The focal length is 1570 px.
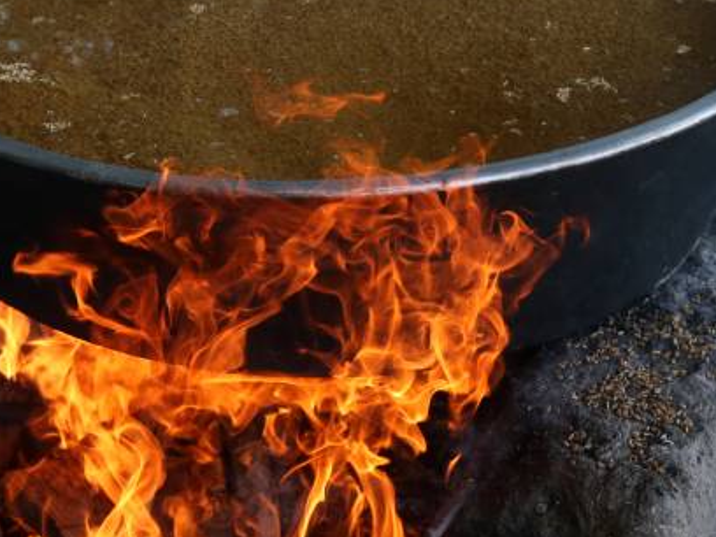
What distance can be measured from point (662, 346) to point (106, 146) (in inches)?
33.9

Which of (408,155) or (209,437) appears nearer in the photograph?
(408,155)

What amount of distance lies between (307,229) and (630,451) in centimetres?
60

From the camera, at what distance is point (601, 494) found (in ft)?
7.00

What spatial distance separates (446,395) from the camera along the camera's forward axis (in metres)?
2.29

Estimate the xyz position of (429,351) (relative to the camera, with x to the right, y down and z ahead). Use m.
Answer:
(0.09, 0.11, 2.11)

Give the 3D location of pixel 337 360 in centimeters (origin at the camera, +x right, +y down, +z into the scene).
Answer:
(-3, 12, 211)

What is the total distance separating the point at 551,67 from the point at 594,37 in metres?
0.12

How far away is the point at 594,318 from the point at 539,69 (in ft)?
1.16

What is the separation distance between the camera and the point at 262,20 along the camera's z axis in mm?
2270

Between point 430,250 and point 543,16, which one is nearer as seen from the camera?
point 430,250

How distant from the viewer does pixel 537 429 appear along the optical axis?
7.18 feet

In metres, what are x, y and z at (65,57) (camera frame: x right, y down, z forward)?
(-0.41, -0.29, 2.16)

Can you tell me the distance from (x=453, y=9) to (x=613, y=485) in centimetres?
72

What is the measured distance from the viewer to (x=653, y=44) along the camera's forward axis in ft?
7.40

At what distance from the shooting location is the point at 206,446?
7.90ft

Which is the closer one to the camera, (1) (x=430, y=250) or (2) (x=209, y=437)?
(1) (x=430, y=250)

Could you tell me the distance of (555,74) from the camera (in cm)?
216

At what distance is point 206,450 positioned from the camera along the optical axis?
94.6 inches

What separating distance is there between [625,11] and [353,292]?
660 mm

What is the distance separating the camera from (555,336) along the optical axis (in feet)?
7.21
